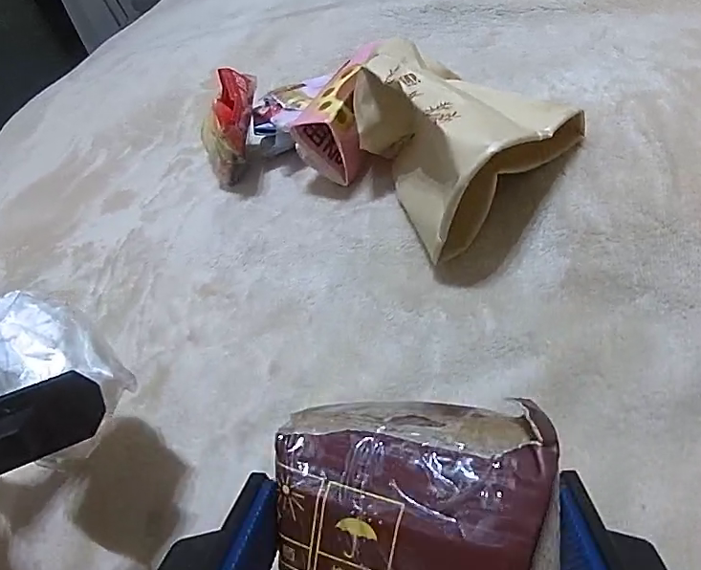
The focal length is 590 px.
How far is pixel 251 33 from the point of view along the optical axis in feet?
1.310

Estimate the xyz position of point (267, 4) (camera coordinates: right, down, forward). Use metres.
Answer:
(-0.076, -0.244, 0.466)

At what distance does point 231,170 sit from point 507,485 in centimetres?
23.6

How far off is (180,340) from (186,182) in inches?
4.47

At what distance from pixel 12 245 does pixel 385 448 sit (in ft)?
1.152

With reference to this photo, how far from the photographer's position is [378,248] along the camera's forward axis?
226 millimetres

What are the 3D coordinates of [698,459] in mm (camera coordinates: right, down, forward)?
(94, 46, 134)

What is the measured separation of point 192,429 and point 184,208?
13.5 centimetres

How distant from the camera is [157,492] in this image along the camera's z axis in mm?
197

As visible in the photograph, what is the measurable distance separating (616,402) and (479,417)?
71 millimetres

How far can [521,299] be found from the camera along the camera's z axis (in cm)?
18.6

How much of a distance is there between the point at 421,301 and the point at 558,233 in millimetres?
53

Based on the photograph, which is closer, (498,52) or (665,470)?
(665,470)

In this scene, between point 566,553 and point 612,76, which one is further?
point 612,76

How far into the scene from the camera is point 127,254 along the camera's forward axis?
0.965 ft

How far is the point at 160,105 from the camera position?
15.51 inches

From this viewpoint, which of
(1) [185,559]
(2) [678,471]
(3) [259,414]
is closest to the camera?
(1) [185,559]

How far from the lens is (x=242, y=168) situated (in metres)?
0.300

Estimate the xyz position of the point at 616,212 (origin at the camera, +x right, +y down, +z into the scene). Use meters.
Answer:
(0.089, -0.026, 0.184)

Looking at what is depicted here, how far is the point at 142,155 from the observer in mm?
359

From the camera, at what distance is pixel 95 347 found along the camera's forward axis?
15.6 cm

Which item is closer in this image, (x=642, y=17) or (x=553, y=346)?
(x=553, y=346)

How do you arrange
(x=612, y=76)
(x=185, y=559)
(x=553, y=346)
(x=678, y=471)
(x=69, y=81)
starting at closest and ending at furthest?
1. (x=185, y=559)
2. (x=678, y=471)
3. (x=553, y=346)
4. (x=612, y=76)
5. (x=69, y=81)
